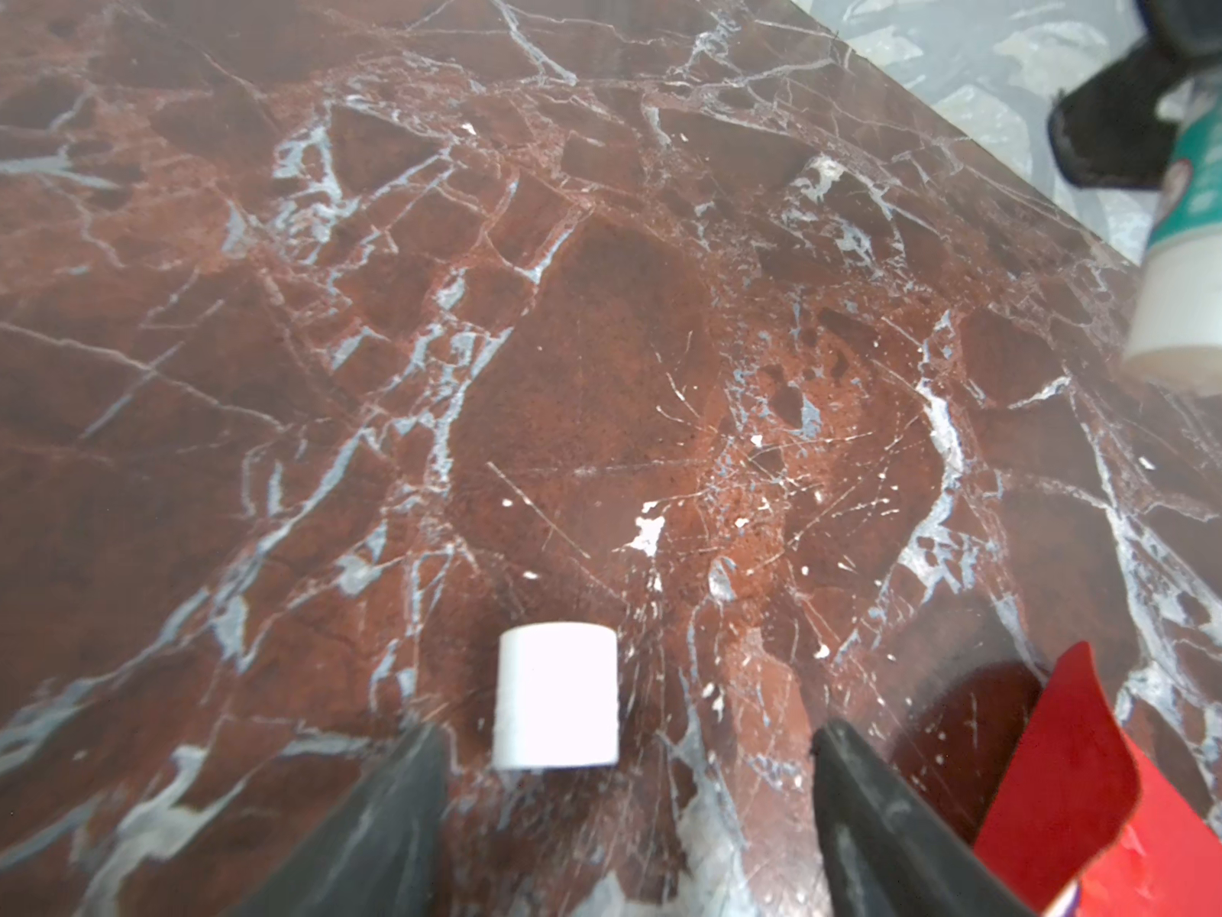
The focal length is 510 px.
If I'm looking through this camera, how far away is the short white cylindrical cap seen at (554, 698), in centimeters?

9.3

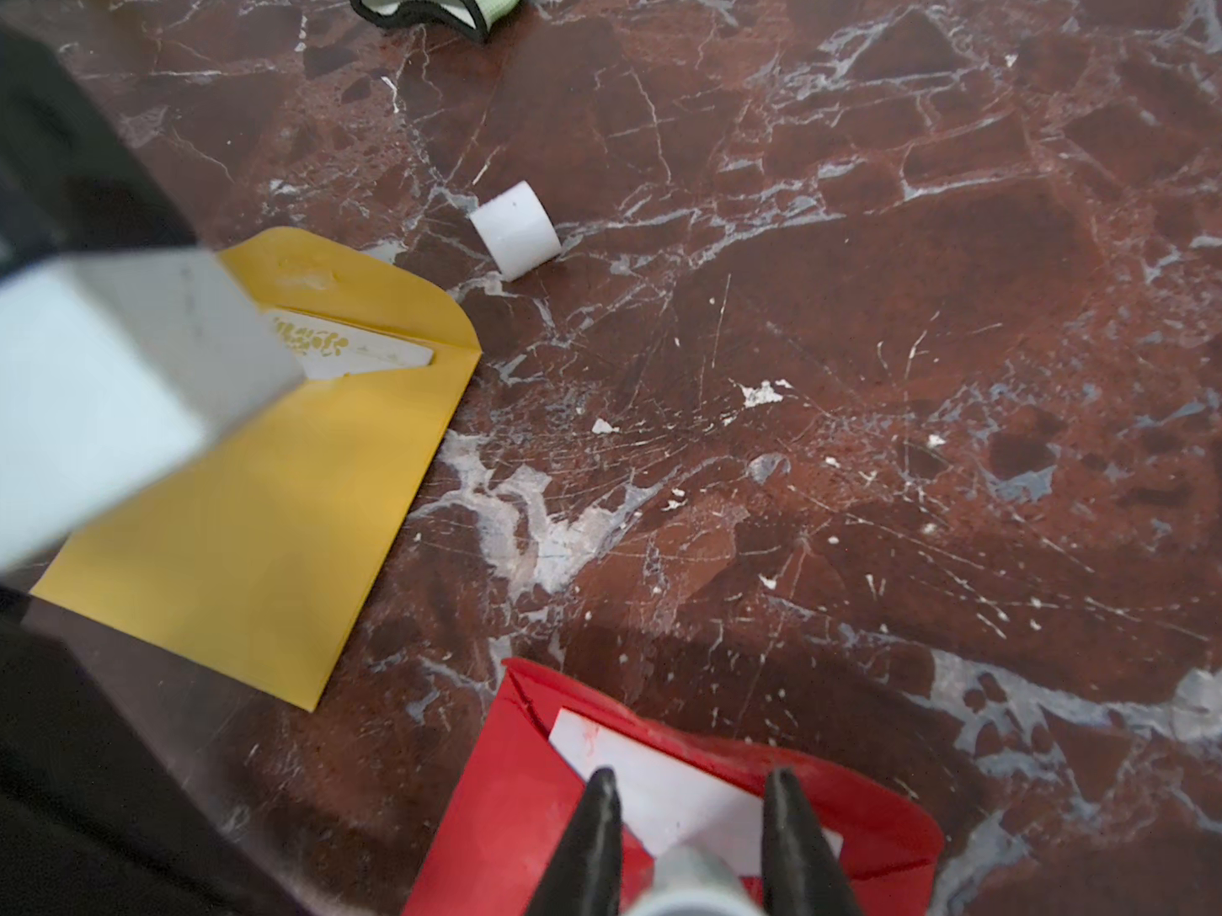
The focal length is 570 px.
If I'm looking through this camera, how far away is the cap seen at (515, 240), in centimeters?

18.8

